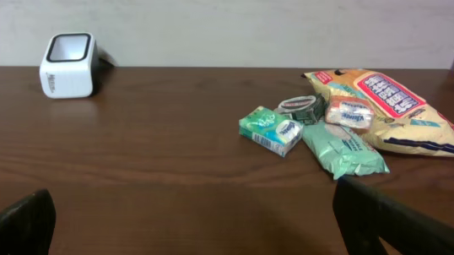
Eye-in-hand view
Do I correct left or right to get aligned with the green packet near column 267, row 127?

Right

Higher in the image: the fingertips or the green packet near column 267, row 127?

The green packet near column 267, row 127

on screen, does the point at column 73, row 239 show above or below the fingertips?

Below

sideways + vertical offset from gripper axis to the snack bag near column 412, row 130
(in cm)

27.0 cm right, 8.9 cm down

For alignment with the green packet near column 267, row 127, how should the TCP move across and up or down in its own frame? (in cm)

10.8 cm right, 10.7 cm down

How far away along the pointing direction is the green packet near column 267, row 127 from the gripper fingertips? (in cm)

~25.9 cm

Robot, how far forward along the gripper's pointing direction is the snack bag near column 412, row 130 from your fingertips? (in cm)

~21.7 cm

